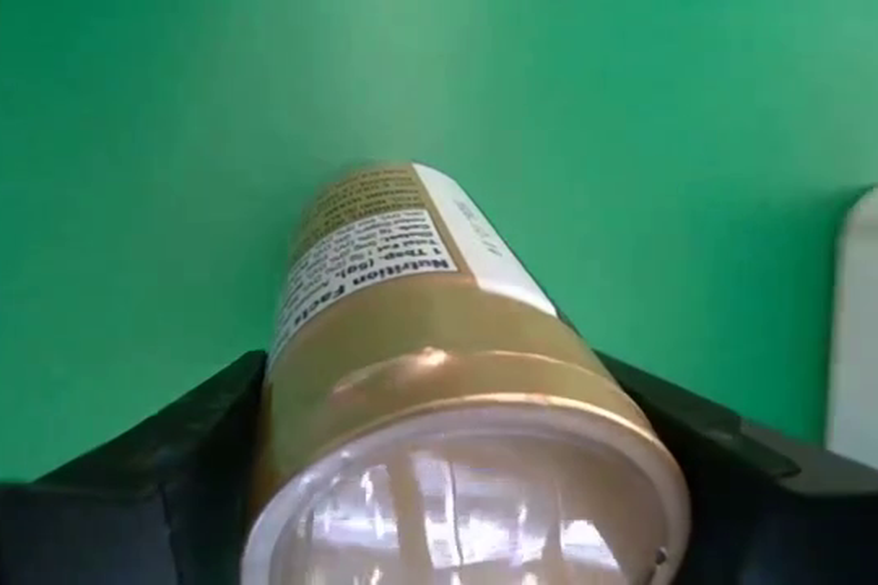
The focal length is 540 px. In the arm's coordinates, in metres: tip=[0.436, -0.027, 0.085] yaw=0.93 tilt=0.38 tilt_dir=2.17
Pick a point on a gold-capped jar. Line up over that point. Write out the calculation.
Gold-capped jar: at (433, 374)
Spot straight below the gripper: (414, 385)
Gap right in the picture ≈ -0.008 m (measured parallel to the ground, though from here the point appears right of the landing spot)
Gap up in the picture ≈ 0.009 m
Picture right, in the arm's axes = (cos(yaw), sin(yaw)) = (cos(0.93), sin(0.93)) = (0.598, 0.802)
Picture up, in the arm's axes = (-sin(yaw), cos(yaw)) = (-0.802, 0.598)
Move = gap right × picture right + gap up × picture up = -0.008 × (0.598, 0.802) + 0.009 × (-0.802, 0.598) = (-0.012, -0.001) m
Target = tip + move = (0.436, -0.027) + (-0.012, -0.001) = (0.424, -0.028) m
Distance to move = √((-0.012)² + (-0.001)²) = 0.012 m
Already lined up (within 0.02 m)? 0.012 < 0.02, so yes
